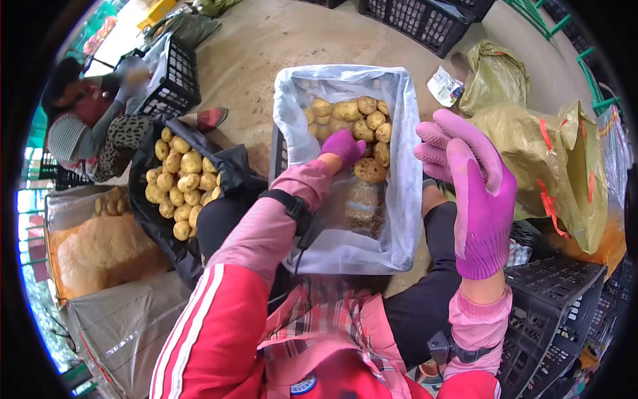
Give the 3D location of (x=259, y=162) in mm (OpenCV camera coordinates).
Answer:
(-260, -199, 723)

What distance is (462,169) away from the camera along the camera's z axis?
4.82 inches

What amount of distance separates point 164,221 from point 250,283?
576 millimetres

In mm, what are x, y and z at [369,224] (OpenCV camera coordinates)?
(140, 31, 678)

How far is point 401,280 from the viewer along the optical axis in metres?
0.679

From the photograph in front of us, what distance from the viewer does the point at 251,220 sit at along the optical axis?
267 millimetres

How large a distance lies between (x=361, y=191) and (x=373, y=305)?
38.9cm

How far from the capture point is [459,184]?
0.421 feet

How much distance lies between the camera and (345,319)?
1.316 ft

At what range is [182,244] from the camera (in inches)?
20.54

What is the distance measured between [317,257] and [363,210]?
284 millimetres

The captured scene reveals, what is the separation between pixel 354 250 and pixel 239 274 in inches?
12.64

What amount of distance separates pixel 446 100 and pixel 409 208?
57.3 centimetres

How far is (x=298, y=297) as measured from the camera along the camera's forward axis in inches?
16.76

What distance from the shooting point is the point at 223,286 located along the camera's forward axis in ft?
0.609

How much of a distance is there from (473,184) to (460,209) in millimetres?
22

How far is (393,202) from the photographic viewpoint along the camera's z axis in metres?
0.536

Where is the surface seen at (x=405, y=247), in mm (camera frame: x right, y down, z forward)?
(172, 73, 429)
